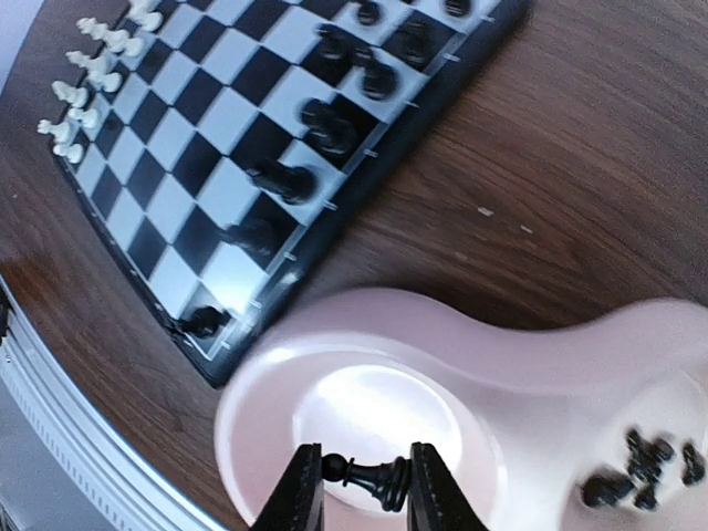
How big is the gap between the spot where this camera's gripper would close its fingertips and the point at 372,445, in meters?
0.097

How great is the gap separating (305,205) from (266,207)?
0.022 m

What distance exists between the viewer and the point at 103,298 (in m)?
0.246

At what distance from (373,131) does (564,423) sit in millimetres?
151

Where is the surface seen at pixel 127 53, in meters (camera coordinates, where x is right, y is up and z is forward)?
(-0.175, 0.158, 0.215)

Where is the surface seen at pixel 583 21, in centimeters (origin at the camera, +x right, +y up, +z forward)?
(12.7, 13.6, 15.5)

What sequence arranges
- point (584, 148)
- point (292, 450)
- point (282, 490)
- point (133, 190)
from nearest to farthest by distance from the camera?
point (282, 490)
point (584, 148)
point (292, 450)
point (133, 190)

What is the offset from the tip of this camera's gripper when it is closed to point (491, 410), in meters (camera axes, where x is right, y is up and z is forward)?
(0.047, 0.000, 0.033)

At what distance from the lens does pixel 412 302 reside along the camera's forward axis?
173mm

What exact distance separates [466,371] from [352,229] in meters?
0.093

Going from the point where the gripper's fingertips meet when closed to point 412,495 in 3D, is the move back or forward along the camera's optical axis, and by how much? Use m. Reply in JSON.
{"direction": "back", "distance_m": 0.025}

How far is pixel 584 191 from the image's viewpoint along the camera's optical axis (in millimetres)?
160

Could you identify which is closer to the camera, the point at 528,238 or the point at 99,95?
the point at 528,238

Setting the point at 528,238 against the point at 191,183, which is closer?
the point at 528,238

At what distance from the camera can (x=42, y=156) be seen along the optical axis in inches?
11.02

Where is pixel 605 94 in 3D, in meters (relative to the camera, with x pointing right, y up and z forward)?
(0.130, 0.089, 0.155)

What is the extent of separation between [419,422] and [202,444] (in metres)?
0.151

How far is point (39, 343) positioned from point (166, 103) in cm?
28.5

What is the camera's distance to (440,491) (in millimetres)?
67

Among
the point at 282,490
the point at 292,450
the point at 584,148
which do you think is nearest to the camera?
the point at 282,490

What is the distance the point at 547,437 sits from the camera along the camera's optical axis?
119mm

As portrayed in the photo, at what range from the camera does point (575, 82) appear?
0.159m

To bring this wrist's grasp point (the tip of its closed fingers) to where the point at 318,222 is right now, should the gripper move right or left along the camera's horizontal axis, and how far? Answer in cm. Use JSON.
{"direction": "left", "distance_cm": 2.2}

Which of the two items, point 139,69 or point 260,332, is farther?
point 139,69

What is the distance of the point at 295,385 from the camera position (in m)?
0.174

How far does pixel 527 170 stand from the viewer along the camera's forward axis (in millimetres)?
168

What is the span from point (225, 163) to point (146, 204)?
0.217ft
